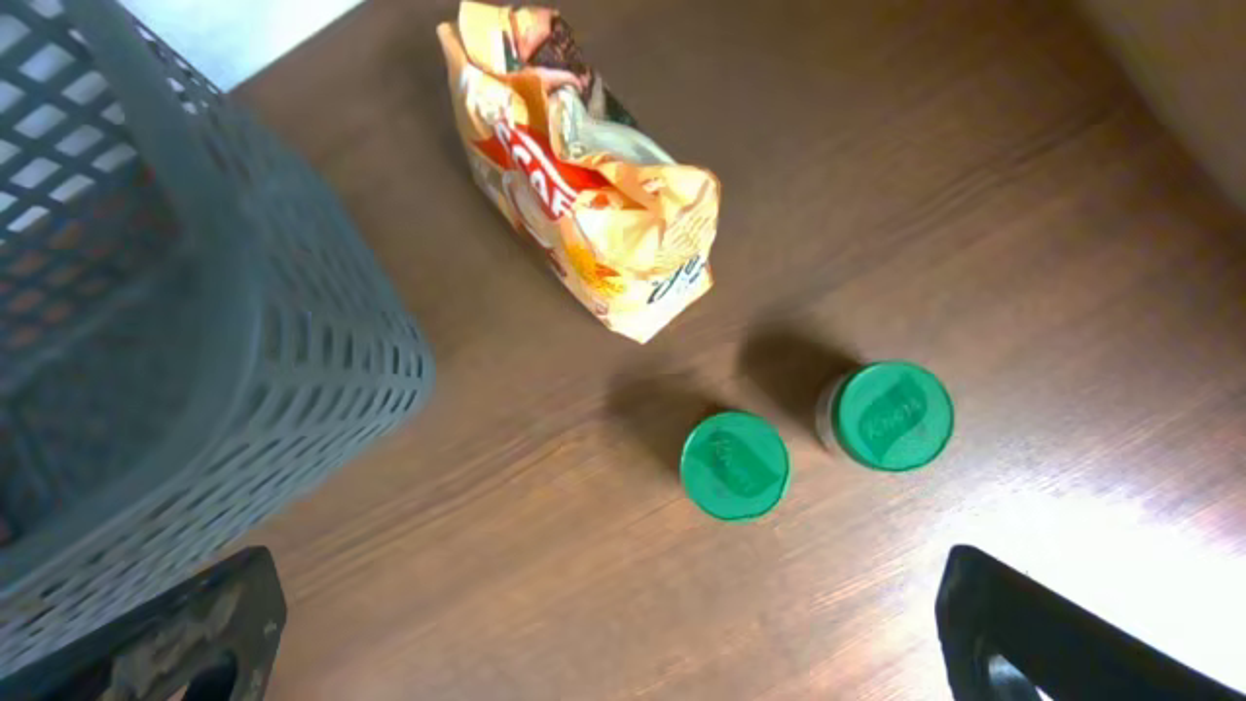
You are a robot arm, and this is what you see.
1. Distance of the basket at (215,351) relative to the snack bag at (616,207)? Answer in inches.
Approximately 7.4 in.
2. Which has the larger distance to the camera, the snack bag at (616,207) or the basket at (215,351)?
The snack bag lies farther out.
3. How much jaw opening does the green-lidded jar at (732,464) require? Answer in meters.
The green-lidded jar at (732,464): about 0.064 m.
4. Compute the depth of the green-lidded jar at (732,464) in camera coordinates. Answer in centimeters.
The green-lidded jar at (732,464) sits about 37.9 cm away.
